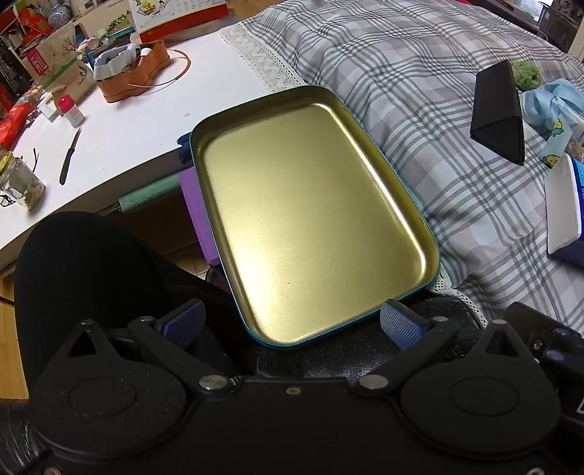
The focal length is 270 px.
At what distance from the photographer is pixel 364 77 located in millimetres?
302

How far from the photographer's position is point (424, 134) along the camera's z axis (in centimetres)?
25.6

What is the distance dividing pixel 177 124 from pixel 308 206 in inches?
10.64

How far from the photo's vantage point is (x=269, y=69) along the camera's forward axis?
425 mm

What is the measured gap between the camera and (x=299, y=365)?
0.220 metres

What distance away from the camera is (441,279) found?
25.1 cm

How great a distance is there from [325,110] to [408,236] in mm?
208

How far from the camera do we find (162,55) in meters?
0.455

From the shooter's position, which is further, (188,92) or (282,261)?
(188,92)

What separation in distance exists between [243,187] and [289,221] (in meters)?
0.071

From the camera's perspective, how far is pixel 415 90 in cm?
27.0

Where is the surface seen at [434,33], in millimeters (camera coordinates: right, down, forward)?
(240, -358, 323)

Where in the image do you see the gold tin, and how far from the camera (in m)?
(310, 219), 0.292 m

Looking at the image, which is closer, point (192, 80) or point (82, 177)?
point (82, 177)

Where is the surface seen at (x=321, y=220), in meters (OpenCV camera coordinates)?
(0.027, -0.021, 0.291)

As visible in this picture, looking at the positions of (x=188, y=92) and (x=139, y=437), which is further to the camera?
(x=188, y=92)

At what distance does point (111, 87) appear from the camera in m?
0.405

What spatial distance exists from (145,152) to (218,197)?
180 mm
